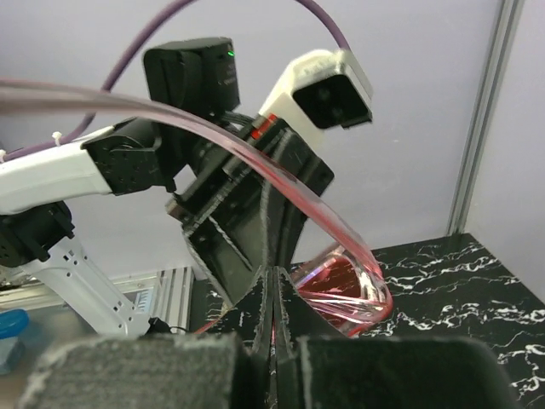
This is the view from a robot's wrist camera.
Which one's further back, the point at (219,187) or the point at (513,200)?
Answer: point at (513,200)
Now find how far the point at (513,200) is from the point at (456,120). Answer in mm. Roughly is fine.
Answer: 220
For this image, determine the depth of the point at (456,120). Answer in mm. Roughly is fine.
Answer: 776
